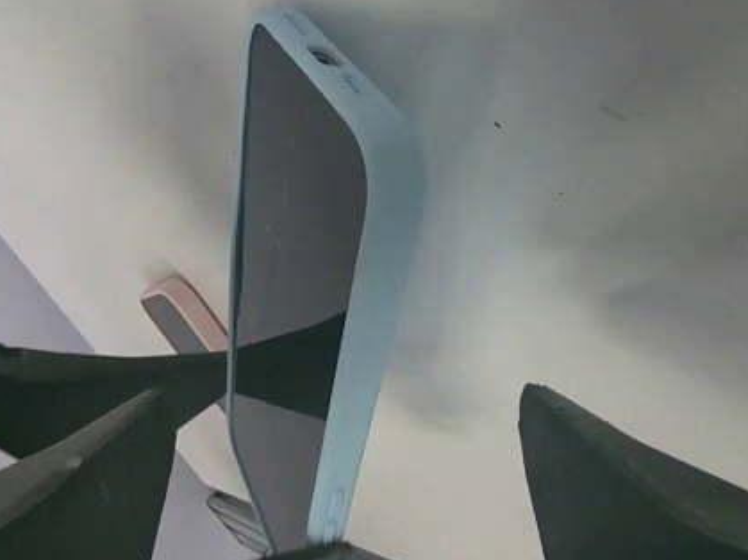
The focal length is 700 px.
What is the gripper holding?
Nothing that can be seen

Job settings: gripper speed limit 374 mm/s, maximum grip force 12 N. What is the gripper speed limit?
The gripper speed limit is 374 mm/s.

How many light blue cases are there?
There is one light blue case.

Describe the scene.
A phone-like device with a dark, glossy front and a light blue case is in the middle of the view, in front of a pale surface. A smaller-looking pink-edged item with a dark face is behind it to the left. Dark gripper fingers come in from the lower edges.

